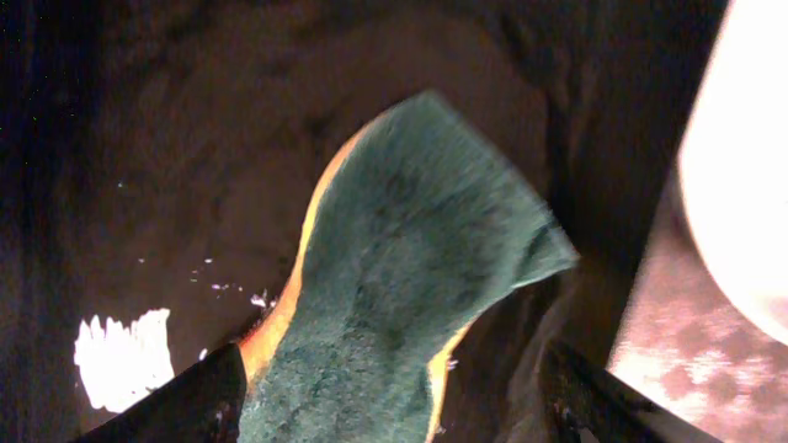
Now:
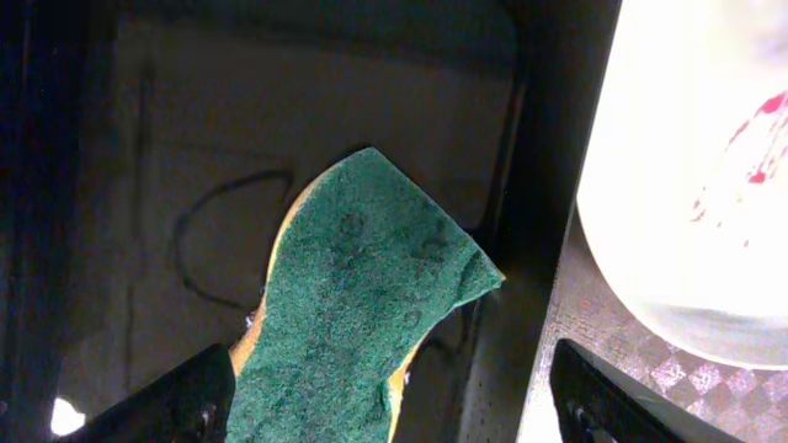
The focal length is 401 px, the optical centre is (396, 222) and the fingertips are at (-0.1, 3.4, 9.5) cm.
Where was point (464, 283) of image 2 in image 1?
[528, 262]
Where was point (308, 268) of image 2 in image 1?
[350, 236]
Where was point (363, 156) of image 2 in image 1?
[419, 101]
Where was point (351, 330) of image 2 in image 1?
[395, 309]
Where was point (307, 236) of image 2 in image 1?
[349, 199]
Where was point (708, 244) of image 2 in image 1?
out of view
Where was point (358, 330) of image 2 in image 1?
[404, 310]
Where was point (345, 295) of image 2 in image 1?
[390, 268]
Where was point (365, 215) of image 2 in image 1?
[417, 175]
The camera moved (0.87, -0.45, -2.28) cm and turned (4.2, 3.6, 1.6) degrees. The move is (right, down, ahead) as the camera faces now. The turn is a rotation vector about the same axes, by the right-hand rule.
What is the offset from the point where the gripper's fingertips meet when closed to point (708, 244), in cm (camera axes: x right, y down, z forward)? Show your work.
Same point in image 1: out of view, so can't triangulate
Depth: about 16.4 cm
Right of the camera: about 13.0 cm
Down from the camera: about 0.9 cm
From the fingertips = (right, down, depth) - fingertips = (13.0, 0.9, 16.4) - (-0.1, 3.4, 9.5) = (13.1, -2.5, 6.9) cm
Between the fingers? no
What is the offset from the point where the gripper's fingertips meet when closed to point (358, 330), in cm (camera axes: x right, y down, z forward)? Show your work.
Same point in image 1: (404, 310)
Lens distortion: small
With the camera's turn undone = (404, 310) rotated by (-4.2, -3.6, -1.6) degrees = (382, 342)
Disparity in x = 382 - 358 = 24 px
Pixels from centre = 382 - 396 = -14 px
Depth = (focal length * move right - pixels from centre * move ahead) / disparity = (401 * 0.87 - (-14) * (-2.28)) / 24 = (348.87 - 31.92) / 24 = 316.95 / 24 = 13.2 cm
Right of the camera = (x - centre x) * depth / focal length = (358 - 396) * 13.2 / 401 = -1.3 cm
Down from the camera = (y - centre y) * depth / focal length = (330 - 222) * 13.2 / 401 = 3.6 cm
From the fingertips = (right, down, depth) - fingertips = (-1.3, 3.6, 13.2) - (-0.1, 3.4, 9.5) = (-1.2, 0.2, 3.7) cm
Between the fingers? no
